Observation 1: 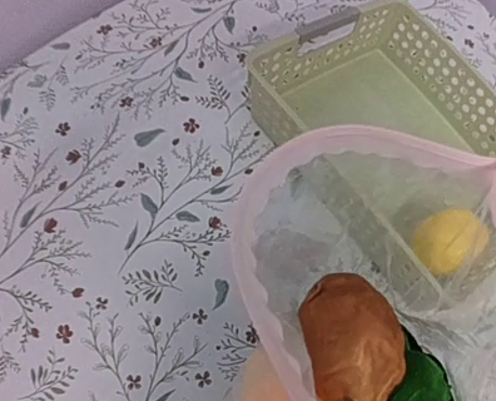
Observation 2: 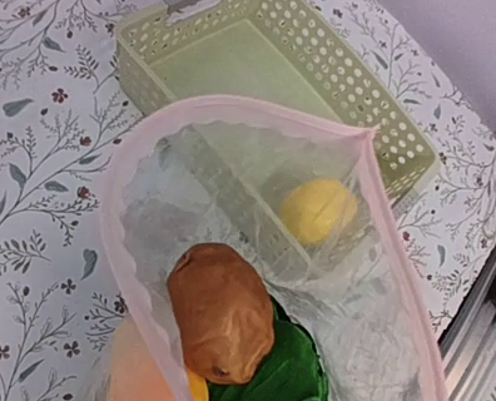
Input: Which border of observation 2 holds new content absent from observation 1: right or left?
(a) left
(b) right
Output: b
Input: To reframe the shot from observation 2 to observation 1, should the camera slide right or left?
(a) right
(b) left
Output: b
